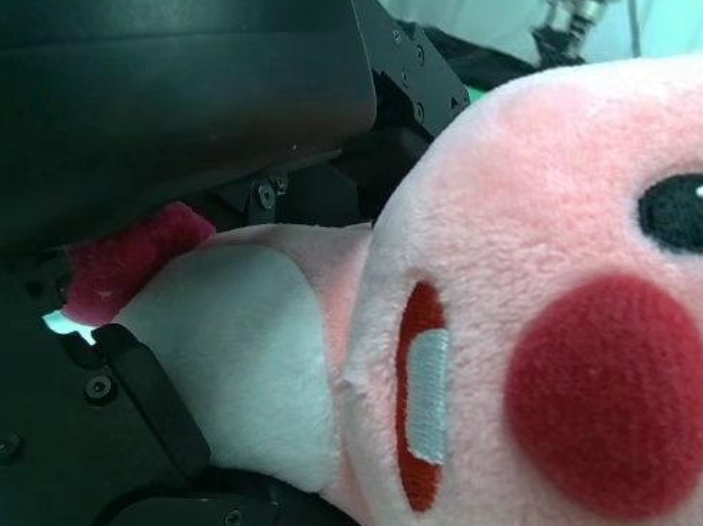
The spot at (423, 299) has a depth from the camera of 0.08 meters.
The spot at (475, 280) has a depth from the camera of 0.08 meters.
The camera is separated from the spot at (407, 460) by 0.08 meters.
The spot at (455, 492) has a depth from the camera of 0.07 meters.
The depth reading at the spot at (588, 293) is 0.07 meters.
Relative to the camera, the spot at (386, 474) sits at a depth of 0.08 meters.
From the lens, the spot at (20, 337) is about 0.07 meters away.
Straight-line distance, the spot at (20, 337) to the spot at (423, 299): 0.05 meters.
